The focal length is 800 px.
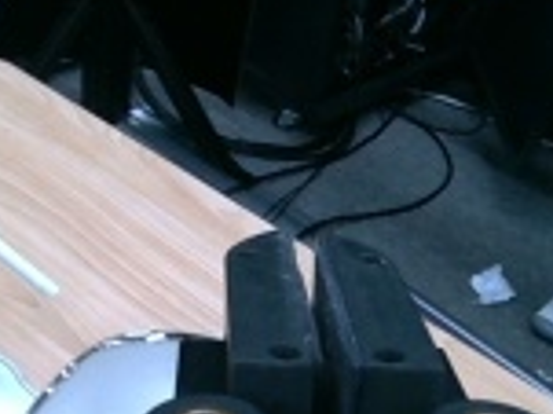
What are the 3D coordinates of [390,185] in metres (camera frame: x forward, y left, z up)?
(1.789, -0.248, 0.045)

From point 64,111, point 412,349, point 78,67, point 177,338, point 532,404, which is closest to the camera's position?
point 412,349

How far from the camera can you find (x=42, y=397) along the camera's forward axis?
1.078 feet

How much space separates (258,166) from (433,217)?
0.395m

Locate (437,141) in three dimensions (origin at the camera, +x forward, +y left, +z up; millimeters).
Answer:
(1958, -384, 154)

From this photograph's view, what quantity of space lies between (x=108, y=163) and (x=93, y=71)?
1149 mm

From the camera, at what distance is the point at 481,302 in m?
1.537

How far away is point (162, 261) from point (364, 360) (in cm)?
47.1

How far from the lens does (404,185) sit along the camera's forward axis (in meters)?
1.798

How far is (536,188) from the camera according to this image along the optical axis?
186.1cm

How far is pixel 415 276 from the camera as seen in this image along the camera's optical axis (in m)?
1.572

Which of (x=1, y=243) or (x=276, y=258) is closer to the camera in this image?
(x=276, y=258)

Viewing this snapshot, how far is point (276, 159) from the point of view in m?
1.780

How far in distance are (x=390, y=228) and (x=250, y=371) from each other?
1.613 m

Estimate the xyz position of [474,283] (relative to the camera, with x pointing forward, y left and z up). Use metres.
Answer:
(1.574, -0.385, -0.153)

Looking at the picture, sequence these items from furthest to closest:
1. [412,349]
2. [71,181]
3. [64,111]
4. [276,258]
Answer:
[64,111]
[71,181]
[276,258]
[412,349]

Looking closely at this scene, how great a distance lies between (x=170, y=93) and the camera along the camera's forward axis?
164.3cm

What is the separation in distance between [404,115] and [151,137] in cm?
66.0

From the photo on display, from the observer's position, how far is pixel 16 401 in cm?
41.8

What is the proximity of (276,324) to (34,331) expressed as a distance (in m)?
0.421

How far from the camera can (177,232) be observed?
565 millimetres

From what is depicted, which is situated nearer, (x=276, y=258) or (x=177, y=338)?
(x=276, y=258)
